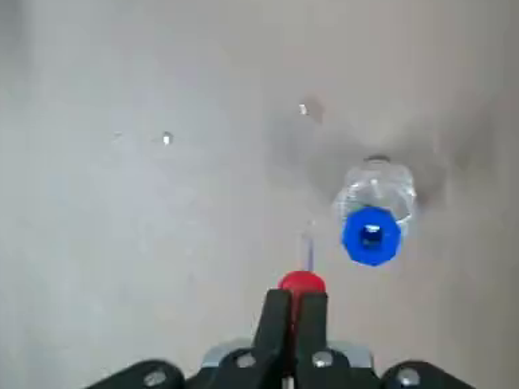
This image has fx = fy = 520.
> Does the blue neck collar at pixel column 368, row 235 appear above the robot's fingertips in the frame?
Yes
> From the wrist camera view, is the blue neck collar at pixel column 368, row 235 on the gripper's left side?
No
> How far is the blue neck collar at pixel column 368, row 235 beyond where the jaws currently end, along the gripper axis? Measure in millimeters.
~163 mm
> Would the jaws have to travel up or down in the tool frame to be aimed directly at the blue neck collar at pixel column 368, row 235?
Down
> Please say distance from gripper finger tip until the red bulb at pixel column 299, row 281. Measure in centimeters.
~1.1 cm
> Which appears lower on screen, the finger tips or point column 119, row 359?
Point column 119, row 359
